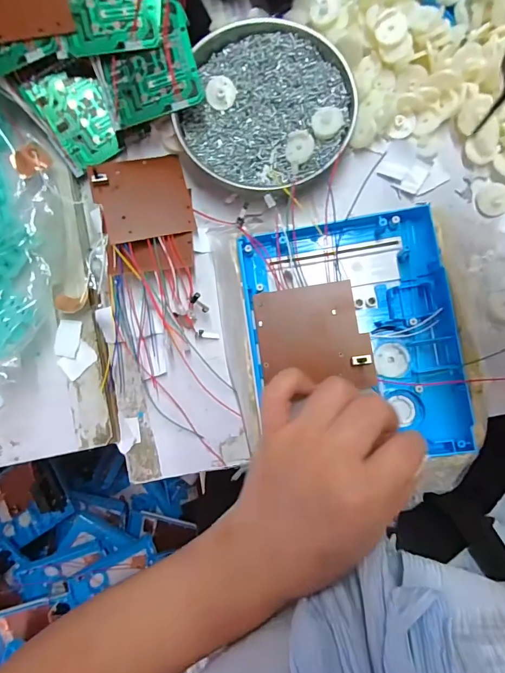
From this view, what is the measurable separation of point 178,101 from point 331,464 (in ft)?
0.895

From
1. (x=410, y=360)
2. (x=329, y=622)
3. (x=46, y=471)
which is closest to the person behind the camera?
(x=329, y=622)

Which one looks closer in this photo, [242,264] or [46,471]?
[242,264]

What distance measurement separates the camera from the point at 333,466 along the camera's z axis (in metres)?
0.205

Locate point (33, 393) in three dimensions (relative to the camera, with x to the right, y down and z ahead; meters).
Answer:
(-0.175, 0.046, 0.319)

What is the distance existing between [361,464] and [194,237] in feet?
0.698

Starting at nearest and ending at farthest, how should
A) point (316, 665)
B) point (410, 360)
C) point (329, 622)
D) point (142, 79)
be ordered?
point (316, 665) < point (329, 622) < point (410, 360) < point (142, 79)

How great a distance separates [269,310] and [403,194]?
0.474 feet

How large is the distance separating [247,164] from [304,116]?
56mm

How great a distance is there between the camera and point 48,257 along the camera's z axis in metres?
0.312

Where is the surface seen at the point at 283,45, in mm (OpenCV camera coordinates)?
(24, -228, 315)

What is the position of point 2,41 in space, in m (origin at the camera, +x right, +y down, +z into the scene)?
(-0.174, -0.205, 0.279)

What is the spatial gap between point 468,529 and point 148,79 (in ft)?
1.331

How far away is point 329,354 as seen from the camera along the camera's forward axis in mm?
270

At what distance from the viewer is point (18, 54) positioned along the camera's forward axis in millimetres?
285

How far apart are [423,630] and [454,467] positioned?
10.6cm

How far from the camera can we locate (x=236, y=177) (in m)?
0.313

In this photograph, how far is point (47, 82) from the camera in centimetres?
30.8

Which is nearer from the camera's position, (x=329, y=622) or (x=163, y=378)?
(x=329, y=622)

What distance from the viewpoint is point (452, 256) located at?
0.275 meters

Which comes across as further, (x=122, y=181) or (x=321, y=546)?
(x=122, y=181)

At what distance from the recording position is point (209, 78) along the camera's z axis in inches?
12.45

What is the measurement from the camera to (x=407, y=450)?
0.707 ft
